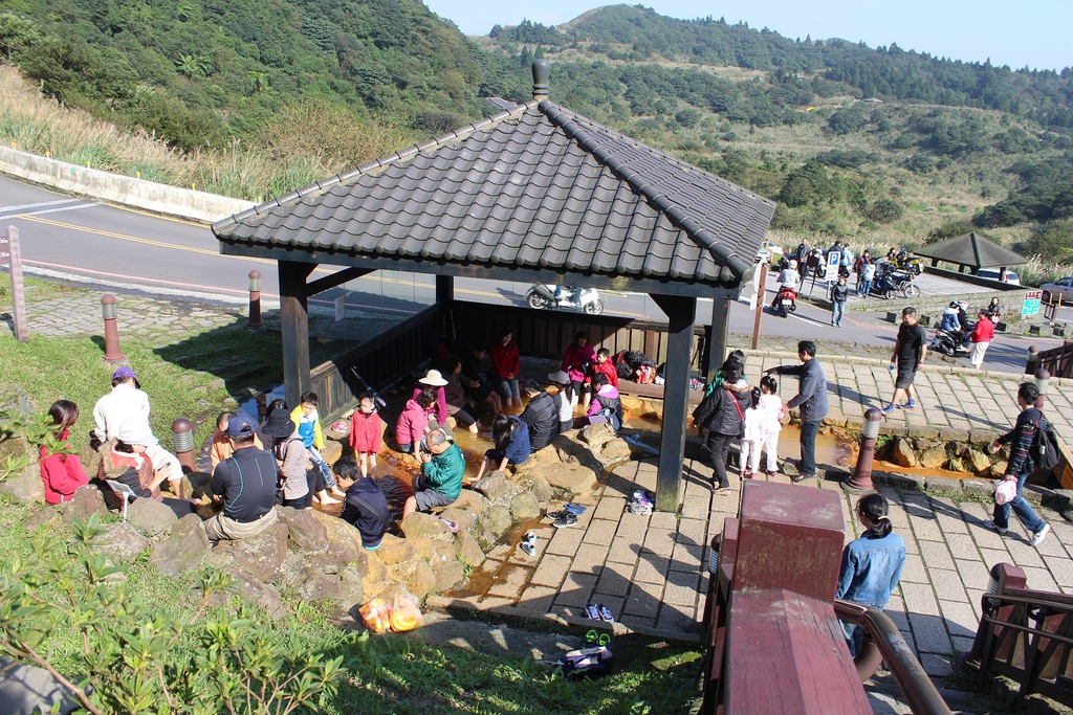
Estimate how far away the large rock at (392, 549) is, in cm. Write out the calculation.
Endpoints: (375, 551), (415, 551)
True size ~ 34.0 cm
Apparent size = 415 - 375 = 40 px
Focal length ~ 830 px
Distance from the camera = focal length * true size / apparent size = 830 * 34.0 / 40 = 705.5 cm
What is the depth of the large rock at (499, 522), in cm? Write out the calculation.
Endpoints: (491, 505), (501, 536)
True size ~ 32.3 cm
Apparent size = sqrt((501 - 491)**2 + (536 - 505)**2) = 33 px
Distance from the camera = focal length * true size / apparent size = 830 * 32.3 / 33 = 812.4 cm
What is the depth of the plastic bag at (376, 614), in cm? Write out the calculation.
Endpoints: (376, 598), (376, 633)
True size ~ 26.5 cm
Apparent size = 633 - 598 = 35 px
Distance from the camera = focal length * true size / apparent size = 830 * 26.5 / 35 = 628.4 cm
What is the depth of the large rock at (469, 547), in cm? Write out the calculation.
Endpoints: (455, 537), (484, 560)
True size ~ 33.5 cm
Apparent size = sqrt((484 - 455)**2 + (560 - 537)**2) = 37 px
Distance from the camera = focal length * true size / apparent size = 830 * 33.5 / 37 = 751.5 cm
